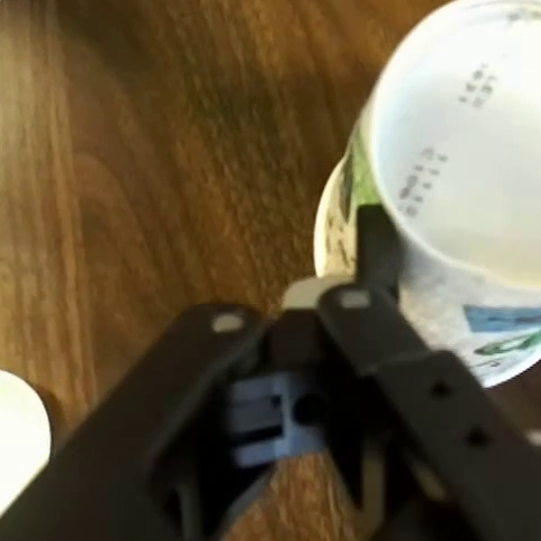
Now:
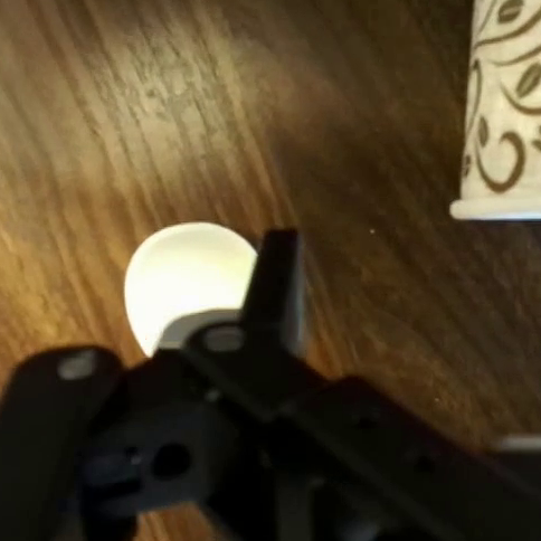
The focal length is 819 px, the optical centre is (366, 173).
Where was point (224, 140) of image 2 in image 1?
[51, 306]
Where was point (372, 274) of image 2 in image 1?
hidden
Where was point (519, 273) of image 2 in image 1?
[289, 475]
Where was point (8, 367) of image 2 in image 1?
out of view
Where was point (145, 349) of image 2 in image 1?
out of view
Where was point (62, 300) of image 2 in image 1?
out of view
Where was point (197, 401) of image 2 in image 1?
on the gripper
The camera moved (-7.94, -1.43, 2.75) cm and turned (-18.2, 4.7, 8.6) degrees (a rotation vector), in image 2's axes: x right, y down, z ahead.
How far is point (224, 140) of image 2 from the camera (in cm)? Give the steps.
Match in image 1: (51, 306)
Lens distortion: small
Without the rotation = (51, 306) rotated by (18.2, -4.7, -8.6) degrees = (-21, 97)
Shift in x = -21 - 224 = -245 px
Pixels from centre = -21 - 366 = -387 px
Depth = (focal length * move right - pixels from centre * move ahead) / shift = (819 * (-7.94) - (-387) * 2.75) / (-245) = (-6502.86 - (-1064.25)) / (-245) = -5438.61 / (-245) = 22.2 cm
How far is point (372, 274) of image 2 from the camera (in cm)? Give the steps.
Match in image 1: hidden, so can't triangulate
Depth: about 22.8 cm
